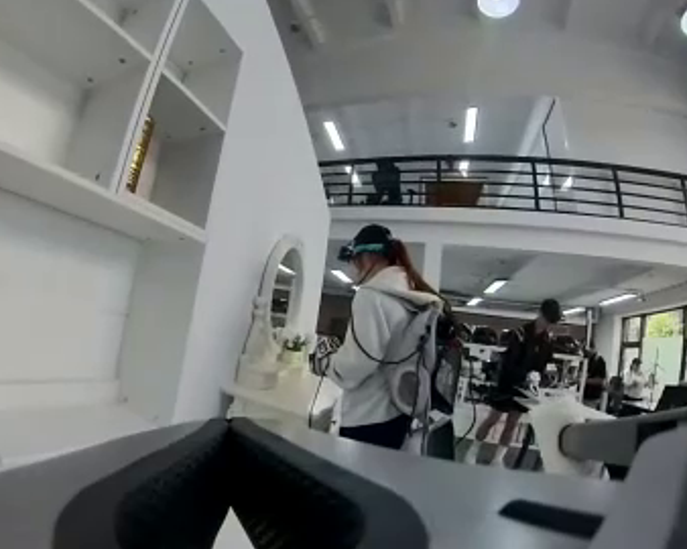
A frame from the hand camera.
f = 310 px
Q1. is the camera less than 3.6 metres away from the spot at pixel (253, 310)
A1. Yes

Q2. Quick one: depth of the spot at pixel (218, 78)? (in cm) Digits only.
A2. 78.0

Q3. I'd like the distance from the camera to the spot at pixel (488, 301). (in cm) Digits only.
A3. 602.2

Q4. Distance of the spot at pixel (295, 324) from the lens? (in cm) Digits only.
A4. 198.4

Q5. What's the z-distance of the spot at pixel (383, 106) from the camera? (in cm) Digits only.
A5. 505.2

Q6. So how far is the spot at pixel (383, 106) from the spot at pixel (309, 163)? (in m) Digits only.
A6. 3.675

